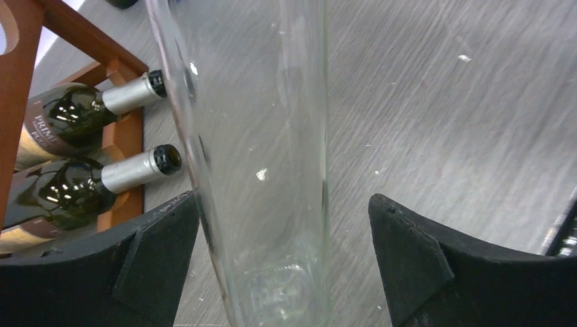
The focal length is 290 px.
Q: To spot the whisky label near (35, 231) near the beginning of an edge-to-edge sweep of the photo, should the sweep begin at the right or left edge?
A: Left
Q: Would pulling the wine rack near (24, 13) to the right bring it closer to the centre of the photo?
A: Yes
